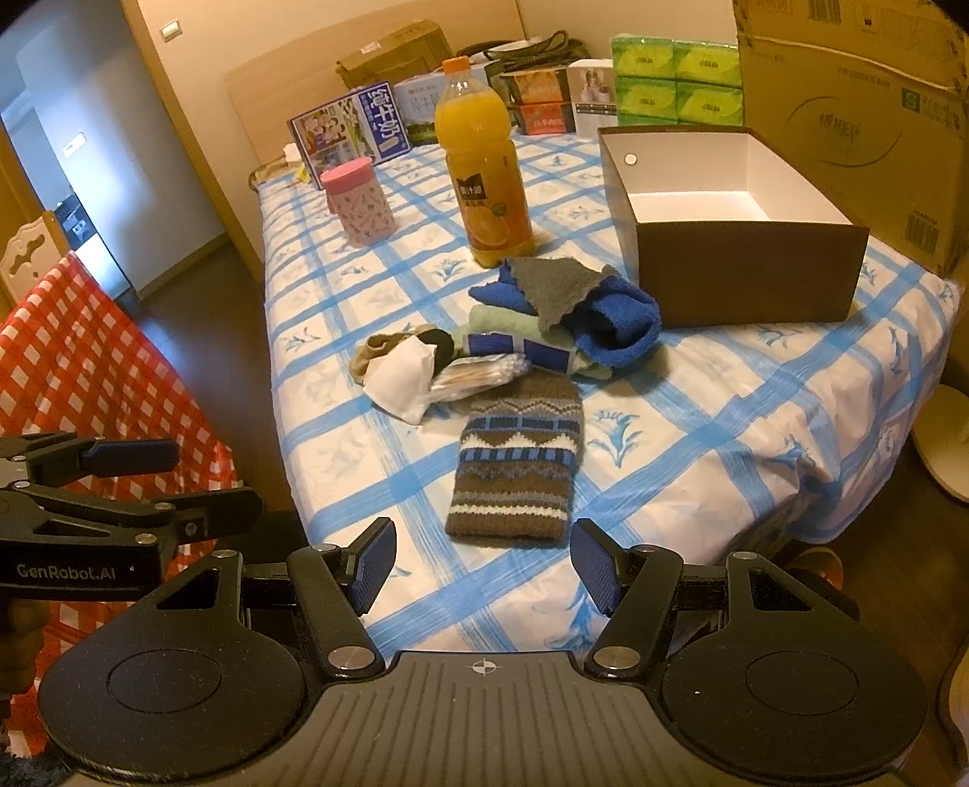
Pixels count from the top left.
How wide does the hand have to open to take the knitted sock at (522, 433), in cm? About 9.0 cm.
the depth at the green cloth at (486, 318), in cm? About 39.2 cm.
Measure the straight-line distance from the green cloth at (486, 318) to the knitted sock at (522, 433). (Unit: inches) About 4.5 in.
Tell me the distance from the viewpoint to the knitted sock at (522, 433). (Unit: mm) About 346 mm.
